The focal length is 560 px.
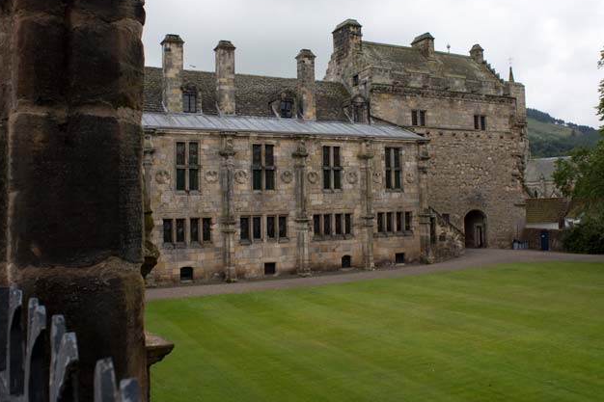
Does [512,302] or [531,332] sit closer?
[531,332]

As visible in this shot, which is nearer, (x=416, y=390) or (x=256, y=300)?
(x=416, y=390)

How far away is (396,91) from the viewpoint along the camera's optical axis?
113 ft

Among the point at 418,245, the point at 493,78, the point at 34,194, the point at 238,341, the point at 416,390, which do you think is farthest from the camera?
the point at 493,78

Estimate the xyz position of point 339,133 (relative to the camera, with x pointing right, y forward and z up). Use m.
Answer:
(1.96, 29.21, 3.54)

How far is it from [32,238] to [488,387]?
948 cm

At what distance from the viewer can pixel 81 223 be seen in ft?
7.37

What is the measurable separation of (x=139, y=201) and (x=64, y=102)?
493mm

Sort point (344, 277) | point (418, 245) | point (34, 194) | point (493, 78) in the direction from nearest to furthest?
1. point (34, 194)
2. point (344, 277)
3. point (418, 245)
4. point (493, 78)

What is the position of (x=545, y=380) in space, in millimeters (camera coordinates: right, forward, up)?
(4488, 10255, -3302)

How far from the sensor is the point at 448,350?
1257 centimetres

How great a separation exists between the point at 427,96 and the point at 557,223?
54.8ft

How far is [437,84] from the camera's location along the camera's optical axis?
119ft

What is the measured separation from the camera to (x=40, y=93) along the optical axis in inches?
88.3

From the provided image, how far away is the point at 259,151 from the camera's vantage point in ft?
89.3

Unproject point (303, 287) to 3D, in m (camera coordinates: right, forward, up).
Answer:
(0.07, 22.91, -3.52)

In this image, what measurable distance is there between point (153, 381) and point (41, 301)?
30.7 ft

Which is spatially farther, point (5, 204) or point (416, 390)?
point (416, 390)

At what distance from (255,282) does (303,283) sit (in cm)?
237

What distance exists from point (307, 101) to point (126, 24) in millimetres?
29380

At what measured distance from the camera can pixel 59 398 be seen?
150 cm

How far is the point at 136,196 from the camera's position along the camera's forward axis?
94.3 inches

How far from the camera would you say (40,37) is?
2.26m
